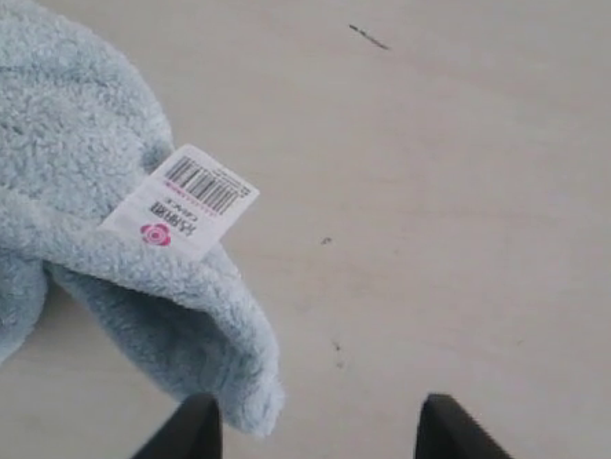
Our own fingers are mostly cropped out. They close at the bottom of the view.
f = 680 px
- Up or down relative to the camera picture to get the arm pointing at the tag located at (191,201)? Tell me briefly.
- Up in the wrist-cam view.
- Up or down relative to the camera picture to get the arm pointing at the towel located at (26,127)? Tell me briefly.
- Up in the wrist-cam view.
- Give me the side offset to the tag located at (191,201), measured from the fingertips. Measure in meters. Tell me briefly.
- Maybe 0.040 m left.
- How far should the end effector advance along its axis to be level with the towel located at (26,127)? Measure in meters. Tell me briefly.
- 0.102 m forward.
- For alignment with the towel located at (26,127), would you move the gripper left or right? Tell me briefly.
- My answer: left.
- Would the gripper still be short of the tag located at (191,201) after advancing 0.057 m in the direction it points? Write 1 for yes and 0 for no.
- 1
